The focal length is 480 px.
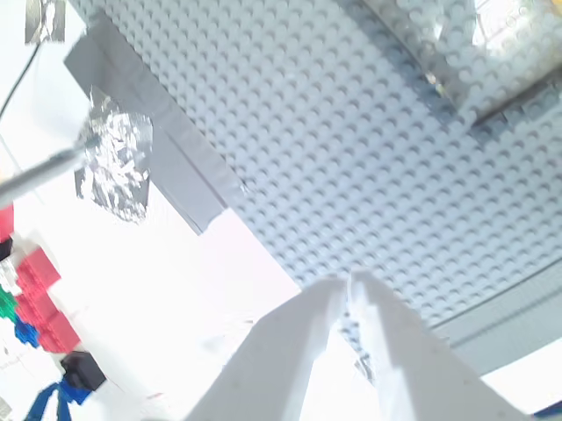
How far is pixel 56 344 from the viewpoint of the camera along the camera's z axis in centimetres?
33.9

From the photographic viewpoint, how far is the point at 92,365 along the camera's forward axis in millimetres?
335
